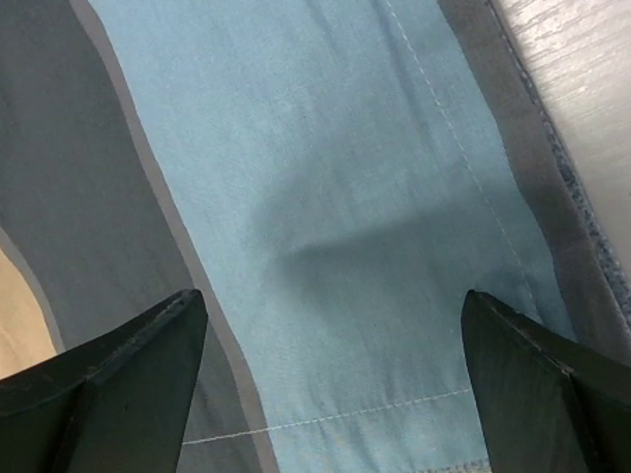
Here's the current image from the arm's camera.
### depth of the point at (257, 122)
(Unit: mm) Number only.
160

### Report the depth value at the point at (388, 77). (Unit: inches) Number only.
5.4

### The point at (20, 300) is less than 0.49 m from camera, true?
yes

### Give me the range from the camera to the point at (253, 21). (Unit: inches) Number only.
5.9

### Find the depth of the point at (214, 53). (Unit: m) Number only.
0.161

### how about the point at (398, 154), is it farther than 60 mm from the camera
yes

